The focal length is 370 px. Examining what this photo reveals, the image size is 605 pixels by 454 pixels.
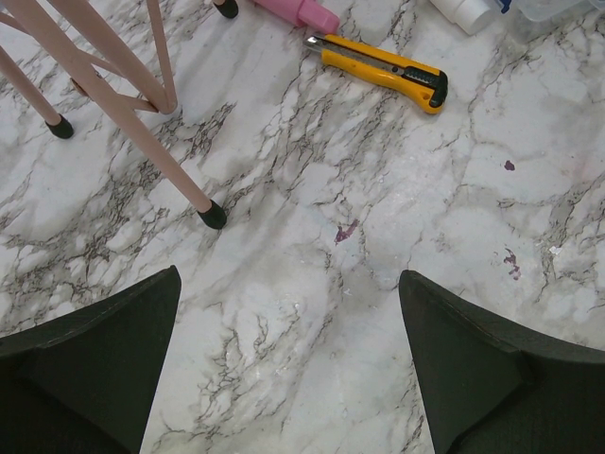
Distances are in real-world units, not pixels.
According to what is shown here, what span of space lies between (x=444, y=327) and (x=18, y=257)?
420 mm

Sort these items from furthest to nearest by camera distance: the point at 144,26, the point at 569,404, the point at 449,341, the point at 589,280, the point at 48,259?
the point at 144,26 > the point at 48,259 > the point at 589,280 > the point at 449,341 > the point at 569,404

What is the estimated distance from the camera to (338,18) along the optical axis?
0.349 metres

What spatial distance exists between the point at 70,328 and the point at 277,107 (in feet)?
1.007

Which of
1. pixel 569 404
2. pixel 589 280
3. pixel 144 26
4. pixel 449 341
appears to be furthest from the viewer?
pixel 144 26

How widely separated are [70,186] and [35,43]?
0.198 m

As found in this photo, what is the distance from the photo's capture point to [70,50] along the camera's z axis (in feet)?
0.637

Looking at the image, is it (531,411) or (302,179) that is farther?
(302,179)

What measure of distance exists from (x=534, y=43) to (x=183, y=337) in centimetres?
40.6

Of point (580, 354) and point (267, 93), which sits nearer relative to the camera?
point (580, 354)

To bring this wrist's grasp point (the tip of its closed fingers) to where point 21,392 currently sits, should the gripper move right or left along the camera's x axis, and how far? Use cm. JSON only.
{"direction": "left", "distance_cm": 4.5}

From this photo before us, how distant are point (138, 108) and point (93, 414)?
11.20 inches

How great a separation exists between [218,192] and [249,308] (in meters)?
0.112

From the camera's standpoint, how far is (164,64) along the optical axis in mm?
319

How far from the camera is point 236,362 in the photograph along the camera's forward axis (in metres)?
0.308

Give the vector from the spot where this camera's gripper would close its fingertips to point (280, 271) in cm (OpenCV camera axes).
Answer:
(-1.5, 1.6, 17.0)

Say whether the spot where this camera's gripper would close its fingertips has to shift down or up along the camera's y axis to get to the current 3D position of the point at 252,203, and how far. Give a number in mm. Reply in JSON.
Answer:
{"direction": "up", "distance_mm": 44}

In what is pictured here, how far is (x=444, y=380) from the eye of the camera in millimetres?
103

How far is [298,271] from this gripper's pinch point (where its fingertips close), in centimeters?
16.8

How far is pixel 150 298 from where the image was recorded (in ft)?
0.398

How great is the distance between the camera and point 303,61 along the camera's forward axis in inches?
14.31

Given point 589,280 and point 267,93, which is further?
point 267,93

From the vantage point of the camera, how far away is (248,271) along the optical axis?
1.063ft

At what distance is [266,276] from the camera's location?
1.051ft

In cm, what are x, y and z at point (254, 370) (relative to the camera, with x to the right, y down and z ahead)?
(-4.2, 11.4, 30.4)

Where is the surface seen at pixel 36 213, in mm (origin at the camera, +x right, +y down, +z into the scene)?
(-276, -19, 375)

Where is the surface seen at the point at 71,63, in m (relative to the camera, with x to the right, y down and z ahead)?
(-0.126, -0.090, 0.197)
